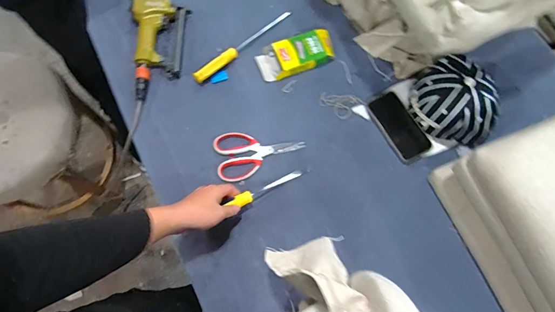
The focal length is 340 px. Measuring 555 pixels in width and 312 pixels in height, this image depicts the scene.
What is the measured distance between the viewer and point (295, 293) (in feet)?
2.12

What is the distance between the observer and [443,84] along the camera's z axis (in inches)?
26.69

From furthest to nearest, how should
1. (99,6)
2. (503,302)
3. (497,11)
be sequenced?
(99,6) > (503,302) > (497,11)

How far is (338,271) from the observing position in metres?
0.49

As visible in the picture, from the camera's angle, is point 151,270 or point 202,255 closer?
point 202,255

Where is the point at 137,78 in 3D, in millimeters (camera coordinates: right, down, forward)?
(-313, -175, 761)

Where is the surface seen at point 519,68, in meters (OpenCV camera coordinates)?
(0.579, -0.209, 0.812)

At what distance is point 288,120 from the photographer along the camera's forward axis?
2.481 ft

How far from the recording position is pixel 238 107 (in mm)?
764

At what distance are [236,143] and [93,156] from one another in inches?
42.47

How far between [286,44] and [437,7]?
349 mm

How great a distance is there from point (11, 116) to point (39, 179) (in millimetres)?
192

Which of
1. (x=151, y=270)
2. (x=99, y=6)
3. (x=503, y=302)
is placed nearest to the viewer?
(x=503, y=302)

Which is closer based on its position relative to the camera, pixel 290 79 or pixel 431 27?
pixel 431 27

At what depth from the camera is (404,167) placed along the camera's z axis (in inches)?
28.50

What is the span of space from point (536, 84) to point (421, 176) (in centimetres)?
37.2

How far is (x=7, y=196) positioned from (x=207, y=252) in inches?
26.94

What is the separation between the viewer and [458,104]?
665 millimetres

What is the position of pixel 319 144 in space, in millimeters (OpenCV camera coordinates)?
(92, -25, 736)

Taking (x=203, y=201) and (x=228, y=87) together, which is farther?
(x=228, y=87)

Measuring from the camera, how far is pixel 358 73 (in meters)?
0.81

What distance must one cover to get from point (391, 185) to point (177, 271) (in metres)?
1.01

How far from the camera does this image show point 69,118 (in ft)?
3.30
